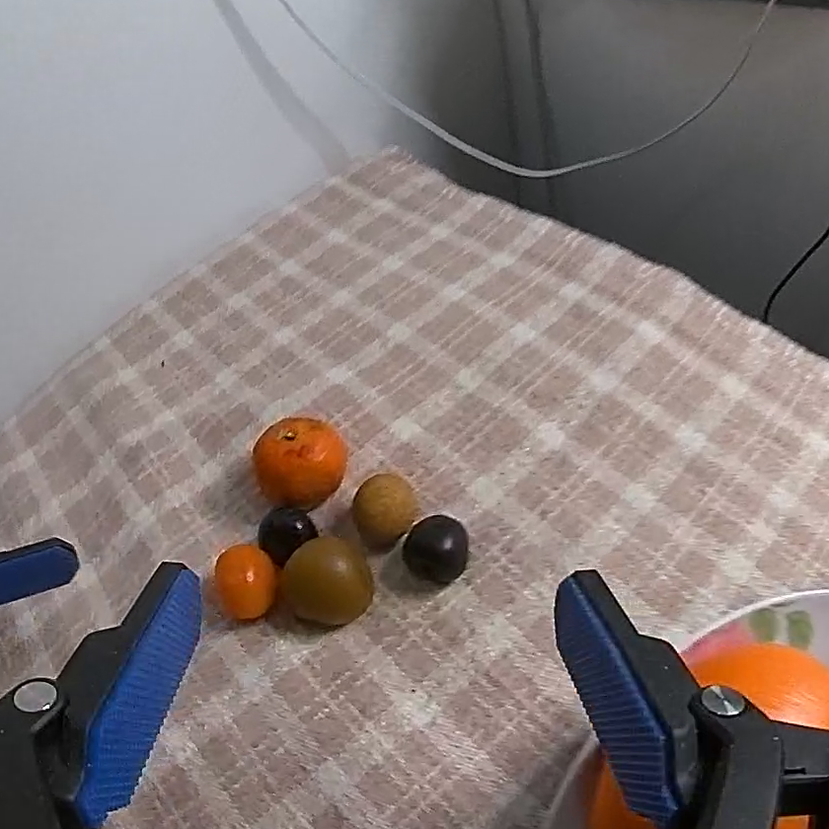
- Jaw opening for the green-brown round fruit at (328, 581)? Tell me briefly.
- Close to 33 millimetres.
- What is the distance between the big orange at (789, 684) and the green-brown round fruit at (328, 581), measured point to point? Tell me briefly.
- Looks like 148 millimetres.
